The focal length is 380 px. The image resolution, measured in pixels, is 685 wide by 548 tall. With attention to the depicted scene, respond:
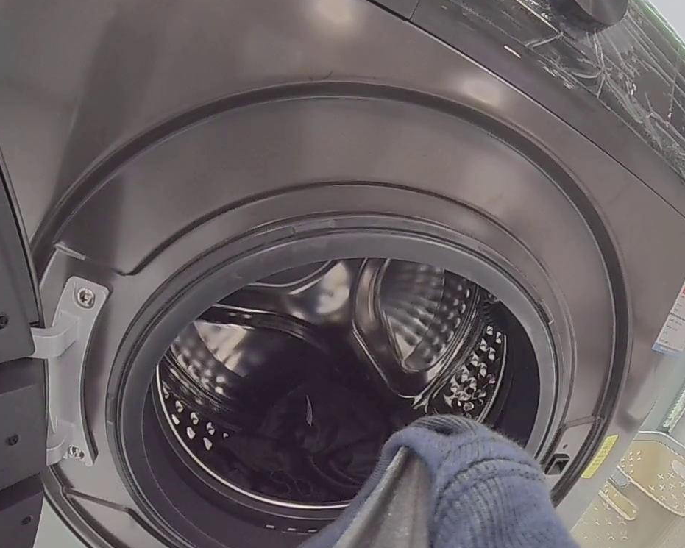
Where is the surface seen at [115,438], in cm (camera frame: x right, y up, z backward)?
(-14.5, -10.2, -22.4)

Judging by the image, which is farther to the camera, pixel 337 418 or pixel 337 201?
pixel 337 418

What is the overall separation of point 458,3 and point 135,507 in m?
0.37

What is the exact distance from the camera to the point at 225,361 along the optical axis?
1.762 ft

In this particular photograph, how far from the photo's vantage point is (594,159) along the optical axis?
198mm

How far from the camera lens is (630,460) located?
70.6 centimetres

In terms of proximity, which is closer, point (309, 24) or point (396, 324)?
point (309, 24)

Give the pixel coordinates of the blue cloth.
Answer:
(499, 518)

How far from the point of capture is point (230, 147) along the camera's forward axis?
183 mm

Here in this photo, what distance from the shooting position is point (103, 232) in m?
0.19

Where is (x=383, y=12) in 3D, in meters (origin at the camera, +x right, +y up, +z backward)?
(0.014, 0.125, -0.160)

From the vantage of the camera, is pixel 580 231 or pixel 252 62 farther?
pixel 580 231

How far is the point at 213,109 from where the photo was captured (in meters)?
0.17

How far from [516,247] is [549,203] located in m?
0.04

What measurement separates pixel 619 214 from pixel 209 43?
26.8 cm

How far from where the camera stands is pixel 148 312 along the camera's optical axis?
20.2cm

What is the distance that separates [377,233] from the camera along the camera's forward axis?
202 mm

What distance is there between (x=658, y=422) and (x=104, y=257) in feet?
7.31
